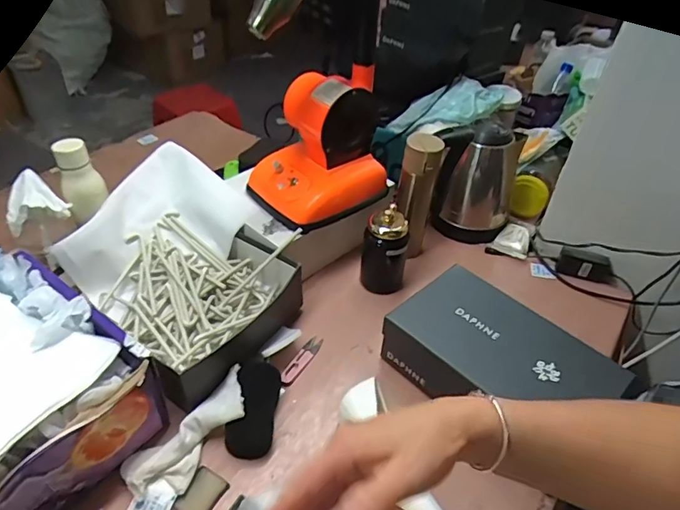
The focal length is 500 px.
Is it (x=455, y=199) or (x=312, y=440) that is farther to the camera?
(x=455, y=199)

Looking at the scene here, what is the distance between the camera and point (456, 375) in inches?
26.24

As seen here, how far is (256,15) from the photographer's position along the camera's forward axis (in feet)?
2.100

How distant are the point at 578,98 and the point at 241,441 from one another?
109.3 centimetres

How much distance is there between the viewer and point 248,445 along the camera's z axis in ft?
2.150

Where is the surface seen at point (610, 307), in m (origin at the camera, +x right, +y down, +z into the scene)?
(0.497, 0.097, 0.912)

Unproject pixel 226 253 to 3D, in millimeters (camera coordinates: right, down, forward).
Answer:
(-196, -3, 857)

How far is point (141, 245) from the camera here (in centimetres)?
83.9

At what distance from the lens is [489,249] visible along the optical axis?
0.988 metres

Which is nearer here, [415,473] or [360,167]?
[415,473]

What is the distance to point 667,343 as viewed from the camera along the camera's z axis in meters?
0.830

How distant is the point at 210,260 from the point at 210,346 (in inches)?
6.86

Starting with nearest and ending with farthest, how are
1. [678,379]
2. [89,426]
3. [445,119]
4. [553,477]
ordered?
[553,477]
[89,426]
[678,379]
[445,119]

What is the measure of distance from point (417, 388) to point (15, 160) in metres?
2.167

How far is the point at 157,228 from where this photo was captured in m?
0.869

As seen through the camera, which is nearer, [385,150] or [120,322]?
[120,322]

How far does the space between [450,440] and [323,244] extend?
2.371ft

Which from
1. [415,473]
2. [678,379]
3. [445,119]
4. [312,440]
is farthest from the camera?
[445,119]

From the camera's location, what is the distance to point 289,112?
2.770ft

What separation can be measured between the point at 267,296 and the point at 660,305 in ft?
2.229

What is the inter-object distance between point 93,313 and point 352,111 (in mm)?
484

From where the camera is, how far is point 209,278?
2.645 feet

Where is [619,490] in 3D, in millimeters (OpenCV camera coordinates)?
(200, 168, 356)
